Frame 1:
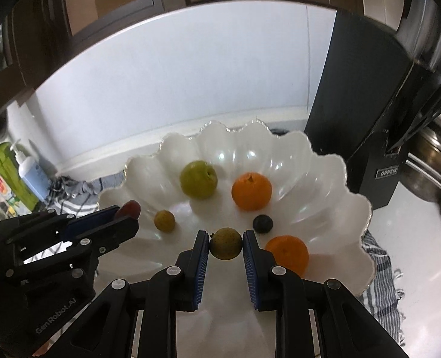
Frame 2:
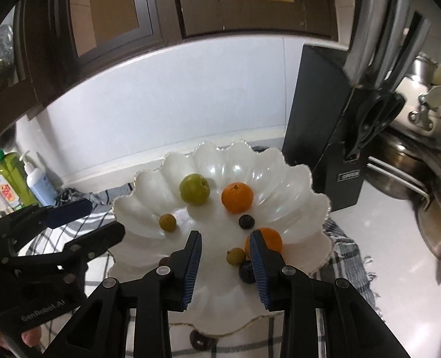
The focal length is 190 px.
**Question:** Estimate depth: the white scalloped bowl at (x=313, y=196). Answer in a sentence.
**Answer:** Looking through the camera, the white scalloped bowl at (x=313, y=196) is about 21.0 centimeters away.

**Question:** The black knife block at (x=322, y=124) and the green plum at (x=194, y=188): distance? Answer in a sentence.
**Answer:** The segment joining the black knife block at (x=322, y=124) and the green plum at (x=194, y=188) has a length of 19.8 centimeters.

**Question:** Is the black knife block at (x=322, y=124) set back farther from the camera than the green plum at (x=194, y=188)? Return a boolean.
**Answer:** false

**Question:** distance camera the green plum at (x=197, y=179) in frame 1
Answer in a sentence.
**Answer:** The z-distance from the camera to the green plum at (x=197, y=179) in frame 1 is 22.1 centimeters.

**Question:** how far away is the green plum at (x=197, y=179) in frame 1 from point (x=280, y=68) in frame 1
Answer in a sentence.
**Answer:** Measured in 3D, the distance from point (x=280, y=68) in frame 1 to the green plum at (x=197, y=179) in frame 1 is 21.3 centimeters.

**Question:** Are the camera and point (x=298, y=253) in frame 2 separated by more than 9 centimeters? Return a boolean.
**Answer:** true

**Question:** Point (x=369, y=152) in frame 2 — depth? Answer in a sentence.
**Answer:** Seen from the camera, point (x=369, y=152) in frame 2 lies at a depth of 19.8 centimeters.

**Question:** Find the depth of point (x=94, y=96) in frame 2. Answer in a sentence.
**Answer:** The distance between the camera and point (x=94, y=96) in frame 2 comes out to 27.1 centimeters.

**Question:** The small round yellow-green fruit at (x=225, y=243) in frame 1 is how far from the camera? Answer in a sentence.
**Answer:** Along the camera's viewing axis, the small round yellow-green fruit at (x=225, y=243) in frame 1 is 11.4 centimeters out.

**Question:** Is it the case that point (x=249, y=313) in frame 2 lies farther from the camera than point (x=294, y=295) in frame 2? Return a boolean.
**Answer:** true

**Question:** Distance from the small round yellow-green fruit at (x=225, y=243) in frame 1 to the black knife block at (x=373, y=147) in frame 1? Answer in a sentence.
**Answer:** Measured point to point, the black knife block at (x=373, y=147) in frame 1 and the small round yellow-green fruit at (x=225, y=243) in frame 1 are 16.1 centimeters apart.

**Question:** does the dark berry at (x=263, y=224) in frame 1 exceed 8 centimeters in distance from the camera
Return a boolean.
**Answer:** true

